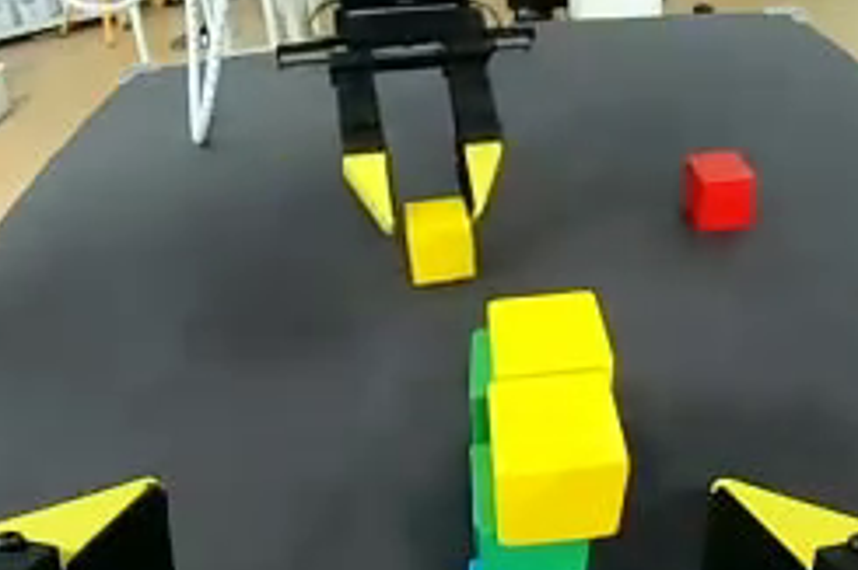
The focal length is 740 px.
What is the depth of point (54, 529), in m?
0.079
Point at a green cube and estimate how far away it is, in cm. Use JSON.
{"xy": [506, 564], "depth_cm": 18.7}
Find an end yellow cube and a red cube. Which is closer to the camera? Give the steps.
End yellow cube: pixel (548, 330), depth ~ 19.3 cm
Red cube: pixel (716, 180), depth ~ 36.7 cm
Depths: 19.3 < 36.7
Answer: end yellow cube
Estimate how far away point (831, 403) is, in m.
0.268
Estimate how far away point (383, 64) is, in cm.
38.6
